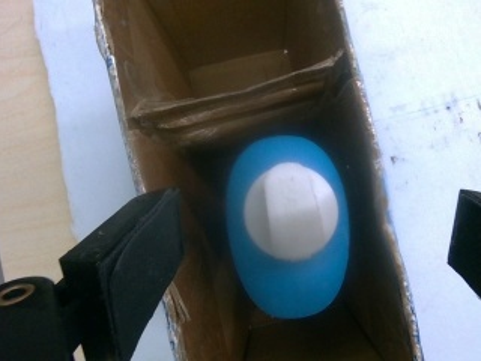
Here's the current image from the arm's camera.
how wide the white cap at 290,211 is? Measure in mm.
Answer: Maybe 32 mm.
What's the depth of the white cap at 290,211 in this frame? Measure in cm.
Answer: Around 10.6 cm.
